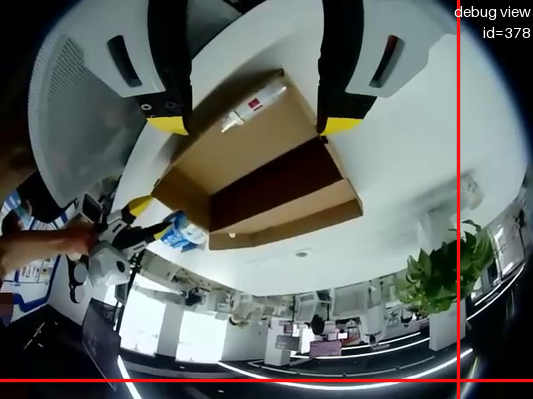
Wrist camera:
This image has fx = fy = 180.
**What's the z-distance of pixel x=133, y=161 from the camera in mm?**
339 mm

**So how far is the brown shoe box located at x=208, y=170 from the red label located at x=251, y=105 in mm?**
173 mm

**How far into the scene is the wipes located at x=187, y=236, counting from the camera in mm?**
439 mm

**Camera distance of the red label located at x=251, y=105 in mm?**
212 mm

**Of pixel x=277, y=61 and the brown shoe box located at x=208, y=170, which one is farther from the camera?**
the brown shoe box located at x=208, y=170

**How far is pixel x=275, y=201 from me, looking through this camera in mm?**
284 mm

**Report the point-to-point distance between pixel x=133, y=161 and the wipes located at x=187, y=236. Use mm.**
242 mm

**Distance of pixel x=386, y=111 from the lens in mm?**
199 mm

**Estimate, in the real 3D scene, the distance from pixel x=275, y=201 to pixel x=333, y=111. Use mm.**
210 mm

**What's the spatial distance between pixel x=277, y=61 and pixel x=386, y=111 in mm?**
188 mm

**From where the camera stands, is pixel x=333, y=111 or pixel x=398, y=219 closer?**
pixel x=333, y=111

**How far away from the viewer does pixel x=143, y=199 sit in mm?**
249 mm

